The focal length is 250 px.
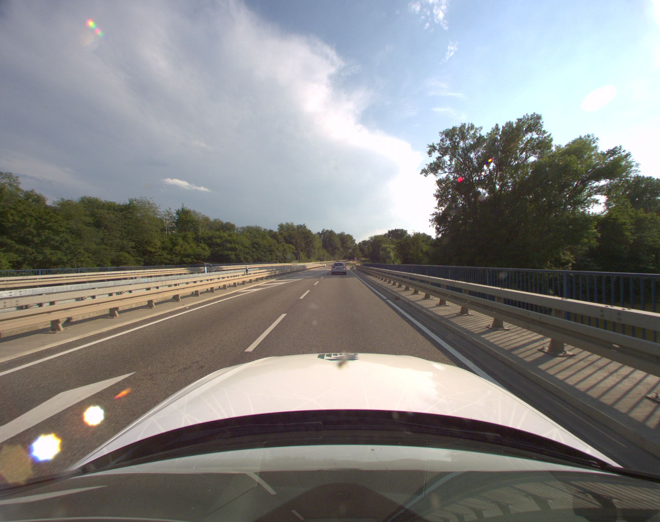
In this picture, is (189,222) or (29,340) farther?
(189,222)

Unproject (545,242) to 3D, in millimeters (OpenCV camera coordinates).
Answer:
(41235, -3308, 48314)

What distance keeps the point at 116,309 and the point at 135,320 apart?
0.86 metres

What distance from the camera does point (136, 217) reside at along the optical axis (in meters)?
63.2

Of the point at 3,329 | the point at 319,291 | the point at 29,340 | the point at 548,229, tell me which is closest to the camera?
the point at 3,329

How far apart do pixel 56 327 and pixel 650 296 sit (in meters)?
10.7

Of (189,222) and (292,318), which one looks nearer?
(292,318)

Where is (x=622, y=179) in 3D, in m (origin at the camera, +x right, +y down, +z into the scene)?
(56.77, -15.57, 48.69)

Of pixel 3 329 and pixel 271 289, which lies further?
pixel 271 289

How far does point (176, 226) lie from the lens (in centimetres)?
7597

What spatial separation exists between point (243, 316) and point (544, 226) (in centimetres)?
6377

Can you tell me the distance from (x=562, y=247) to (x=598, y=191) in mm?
21686

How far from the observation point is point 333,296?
10707 mm

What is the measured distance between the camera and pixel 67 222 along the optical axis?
43945 millimetres

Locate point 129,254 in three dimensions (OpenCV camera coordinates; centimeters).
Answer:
(-5574, -127, 6712)

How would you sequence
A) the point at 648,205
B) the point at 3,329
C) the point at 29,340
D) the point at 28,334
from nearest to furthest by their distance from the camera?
the point at 3,329
the point at 29,340
the point at 28,334
the point at 648,205

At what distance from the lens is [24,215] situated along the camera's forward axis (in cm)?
4175

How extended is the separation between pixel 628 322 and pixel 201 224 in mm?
87306

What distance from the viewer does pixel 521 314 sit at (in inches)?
157

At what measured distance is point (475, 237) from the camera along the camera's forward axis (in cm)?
4541

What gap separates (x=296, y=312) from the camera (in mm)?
7468

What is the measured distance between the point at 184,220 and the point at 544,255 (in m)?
87.2

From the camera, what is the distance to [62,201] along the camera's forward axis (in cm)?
4662
